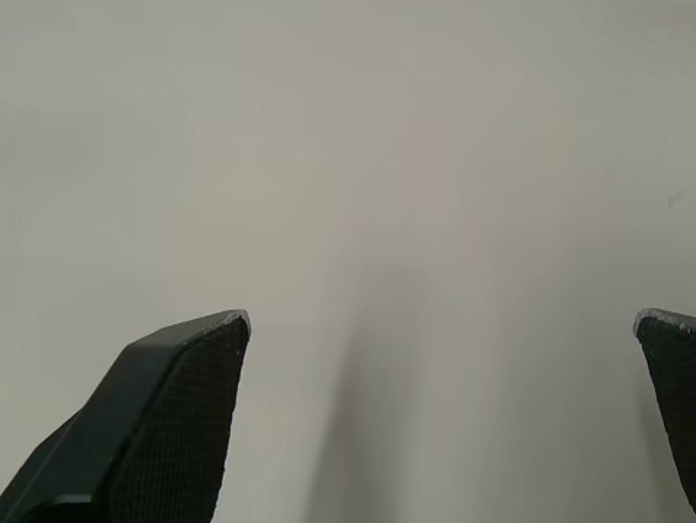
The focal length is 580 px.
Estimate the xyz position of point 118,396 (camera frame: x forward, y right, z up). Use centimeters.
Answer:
(6.6, -2.6, -1.5)

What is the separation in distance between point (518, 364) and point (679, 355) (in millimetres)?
54

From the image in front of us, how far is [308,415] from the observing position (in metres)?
0.135

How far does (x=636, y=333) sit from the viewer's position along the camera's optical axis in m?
0.096

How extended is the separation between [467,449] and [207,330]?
0.071 metres

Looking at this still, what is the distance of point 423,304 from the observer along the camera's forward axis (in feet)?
0.480

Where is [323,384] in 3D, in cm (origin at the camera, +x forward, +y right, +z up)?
(13.8, -0.6, -2.9)

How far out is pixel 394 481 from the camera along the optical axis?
0.126 m

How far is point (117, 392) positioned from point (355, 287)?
0.089m

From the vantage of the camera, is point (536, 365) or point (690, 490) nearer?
point (690, 490)

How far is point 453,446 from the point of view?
128 mm

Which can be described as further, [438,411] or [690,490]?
[438,411]

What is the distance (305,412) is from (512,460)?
49 mm

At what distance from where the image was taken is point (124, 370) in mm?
71

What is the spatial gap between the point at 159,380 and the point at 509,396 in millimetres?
88

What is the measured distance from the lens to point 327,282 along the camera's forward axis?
152 millimetres

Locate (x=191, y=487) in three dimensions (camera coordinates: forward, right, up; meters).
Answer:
(0.073, -0.020, -0.029)

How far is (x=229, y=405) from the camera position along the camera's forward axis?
90 millimetres

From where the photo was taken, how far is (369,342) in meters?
0.143
